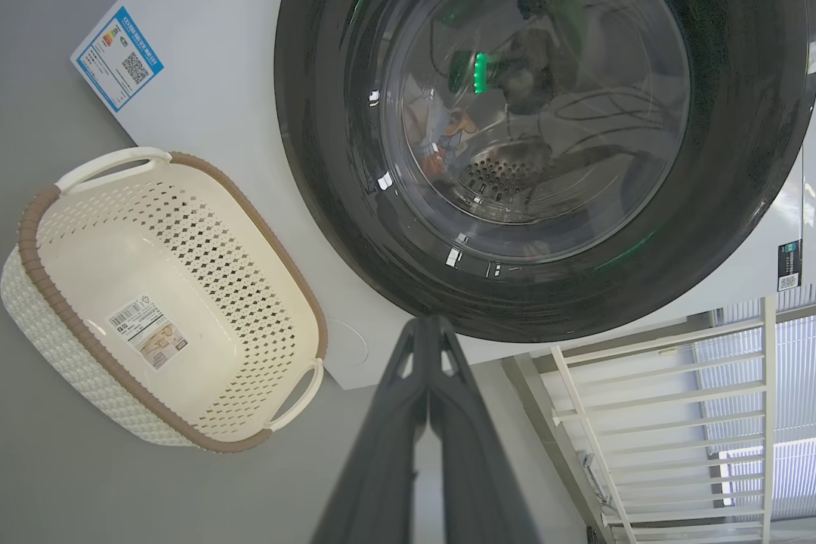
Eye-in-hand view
need width of the basket
I need it in centimetres. Return JSON.
=> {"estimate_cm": 27.9}
How broad is the blue sticker seen at (121, 65)? I need it in centimetres. Return JSON.
=> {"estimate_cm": 6.8}
distance from camera to the basket? I need it in centimetres. Return JSON.
=> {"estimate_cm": 42.5}
Checking: how far is the blue sticker seen at (121, 65) from my camera right now? I need it in centimetres. Return JSON.
=> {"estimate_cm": 38.4}
